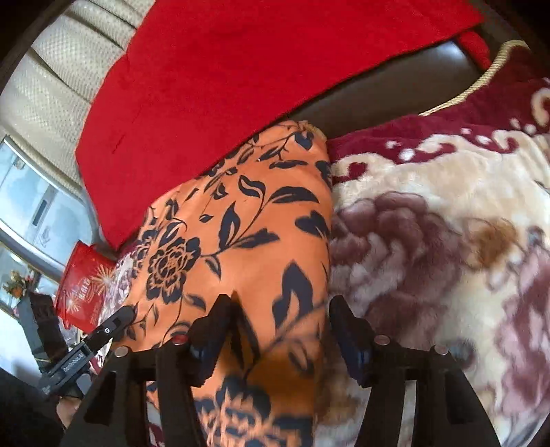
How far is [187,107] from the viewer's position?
10.53 inches

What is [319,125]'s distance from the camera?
22.4 centimetres

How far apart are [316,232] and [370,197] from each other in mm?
64

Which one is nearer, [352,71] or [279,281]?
[279,281]

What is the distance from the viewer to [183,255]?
173 mm

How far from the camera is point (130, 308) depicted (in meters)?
0.19

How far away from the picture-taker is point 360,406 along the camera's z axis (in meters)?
0.09

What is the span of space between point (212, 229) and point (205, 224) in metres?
0.02

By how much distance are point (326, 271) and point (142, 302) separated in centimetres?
19.3

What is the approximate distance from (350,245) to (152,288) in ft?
0.62

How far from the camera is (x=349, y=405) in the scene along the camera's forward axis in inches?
3.62

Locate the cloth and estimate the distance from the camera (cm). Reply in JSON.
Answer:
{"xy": [241, 213], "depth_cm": 15.8}

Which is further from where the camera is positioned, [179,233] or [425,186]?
[179,233]

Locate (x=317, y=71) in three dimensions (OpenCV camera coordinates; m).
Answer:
(0.045, -0.194, 0.183)

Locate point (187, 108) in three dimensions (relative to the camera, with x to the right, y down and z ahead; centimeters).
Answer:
(-14.7, -21.1, 26.9)

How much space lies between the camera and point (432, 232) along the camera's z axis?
0.369 feet

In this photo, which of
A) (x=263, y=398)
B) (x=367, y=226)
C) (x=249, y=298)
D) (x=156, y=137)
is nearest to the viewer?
(x=263, y=398)

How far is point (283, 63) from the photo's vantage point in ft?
0.62

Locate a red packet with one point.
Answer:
(83, 285)

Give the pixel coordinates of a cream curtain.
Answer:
(52,86)
